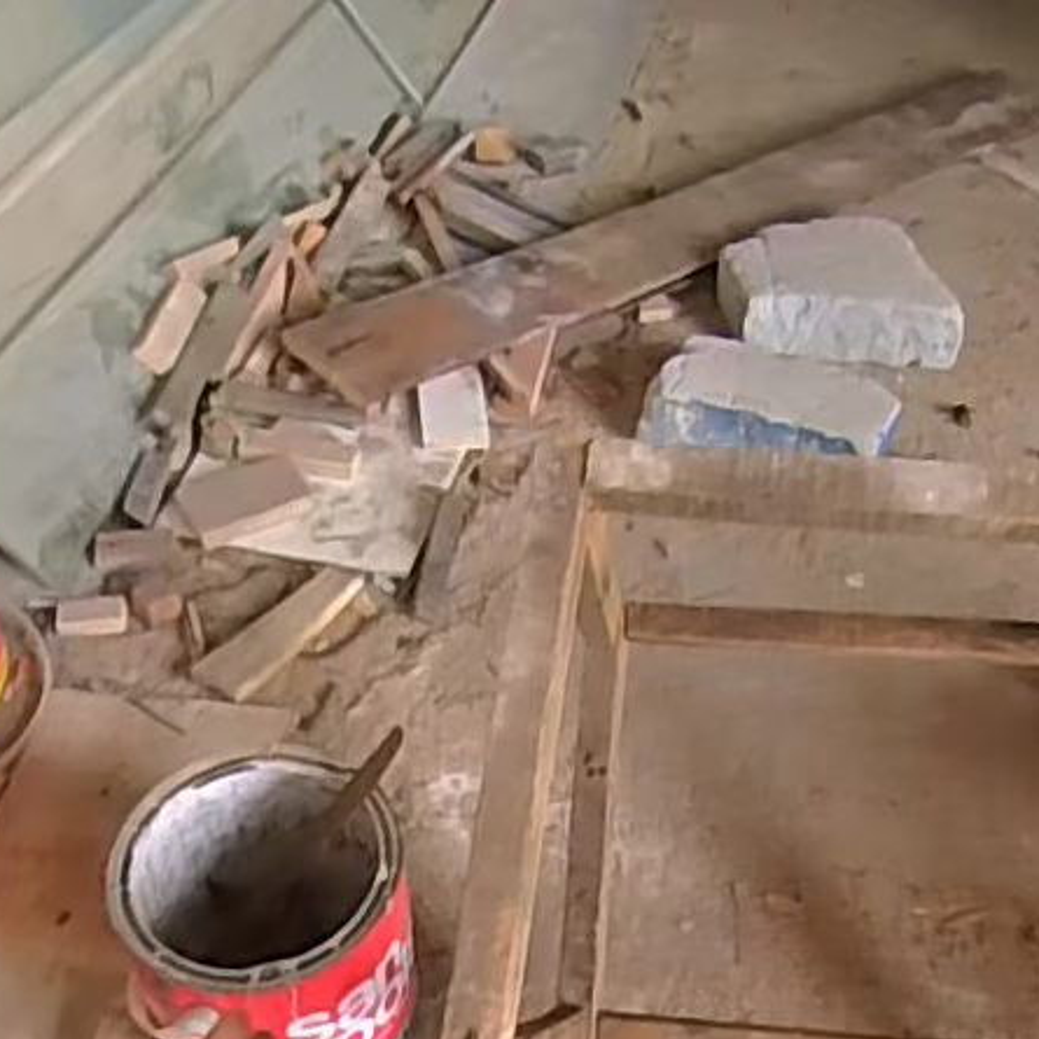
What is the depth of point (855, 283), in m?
1.277
